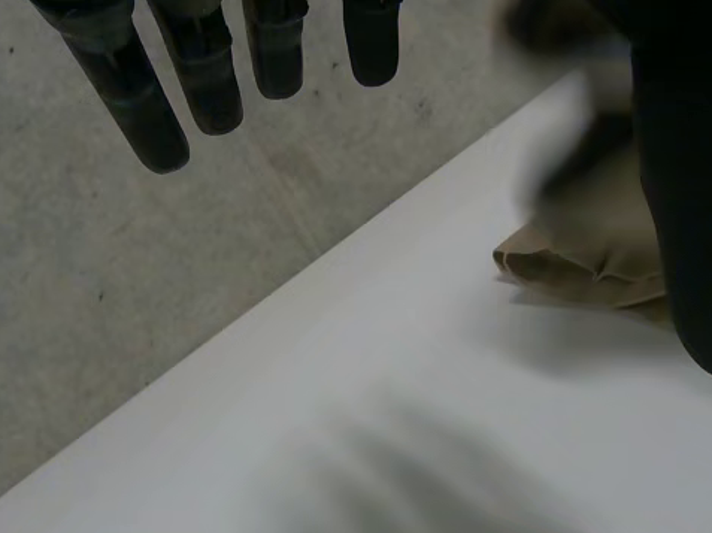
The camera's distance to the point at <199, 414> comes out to 49.9 cm.
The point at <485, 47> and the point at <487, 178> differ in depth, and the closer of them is the point at <487, 178>.
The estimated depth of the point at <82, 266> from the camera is 57.6 cm.
